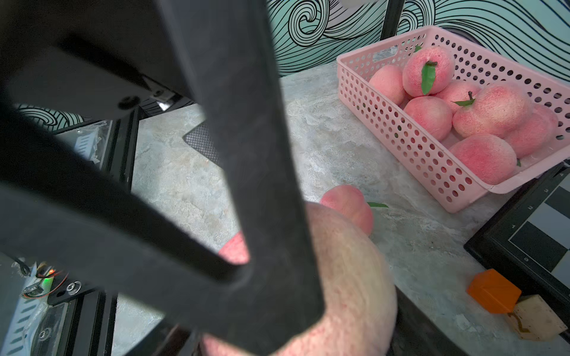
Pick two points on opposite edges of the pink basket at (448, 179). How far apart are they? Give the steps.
Physical span ≈ 26.5 cm
Edges: (398, 159), (504, 58)
Span in pixels = √((504 - 398)² + (159 - 58)²) = 146 px
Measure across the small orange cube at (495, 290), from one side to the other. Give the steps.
Physical span ≈ 3.9 cm
Edges: (483, 307), (505, 278)
Span in pixels = √((505 - 483)² + (307 - 278)²) = 36 px
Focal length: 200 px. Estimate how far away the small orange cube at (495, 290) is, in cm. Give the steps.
Distance = focal length · physical span / span in pixels = 200 · 3.9 / 36 = 21.7 cm
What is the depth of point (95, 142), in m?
0.44
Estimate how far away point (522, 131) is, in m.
0.30
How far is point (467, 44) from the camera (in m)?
0.40
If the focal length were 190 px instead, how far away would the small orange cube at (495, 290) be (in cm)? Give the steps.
Distance = focal length · physical span / span in pixels = 190 · 3.9 / 36 = 20.6 cm
